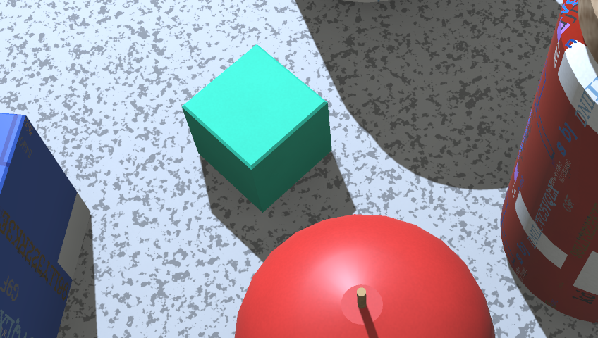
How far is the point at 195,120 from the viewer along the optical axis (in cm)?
32.8

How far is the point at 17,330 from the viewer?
0.973ft

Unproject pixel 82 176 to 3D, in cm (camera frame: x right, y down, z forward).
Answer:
(-8.7, 0.3, 36.2)

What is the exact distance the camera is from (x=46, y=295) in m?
0.317

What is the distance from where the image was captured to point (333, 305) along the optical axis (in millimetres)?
252

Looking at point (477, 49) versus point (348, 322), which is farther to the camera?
point (477, 49)

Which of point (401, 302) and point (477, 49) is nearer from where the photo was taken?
point (401, 302)

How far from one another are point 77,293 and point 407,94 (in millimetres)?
152

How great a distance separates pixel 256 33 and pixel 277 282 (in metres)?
0.155

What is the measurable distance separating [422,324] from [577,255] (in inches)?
2.32

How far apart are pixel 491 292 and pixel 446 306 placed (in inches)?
3.06

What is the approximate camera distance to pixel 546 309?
0.322 m

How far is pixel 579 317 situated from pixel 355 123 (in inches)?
4.50

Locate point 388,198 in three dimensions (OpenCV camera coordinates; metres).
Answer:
(0.035, 0.011, 0.347)

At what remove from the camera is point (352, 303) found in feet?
0.824

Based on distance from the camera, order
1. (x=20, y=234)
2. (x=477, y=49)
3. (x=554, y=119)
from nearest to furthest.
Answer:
(x=554, y=119)
(x=20, y=234)
(x=477, y=49)

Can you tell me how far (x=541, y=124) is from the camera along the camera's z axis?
0.252m

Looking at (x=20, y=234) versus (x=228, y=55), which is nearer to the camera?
(x=20, y=234)

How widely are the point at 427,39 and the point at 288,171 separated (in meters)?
0.090

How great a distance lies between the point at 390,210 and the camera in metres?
0.345

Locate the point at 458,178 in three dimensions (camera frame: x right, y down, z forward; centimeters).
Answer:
(6.2, 0.4, 34.9)

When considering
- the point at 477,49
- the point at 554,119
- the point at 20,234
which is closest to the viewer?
the point at 554,119

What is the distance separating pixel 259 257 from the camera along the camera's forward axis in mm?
340
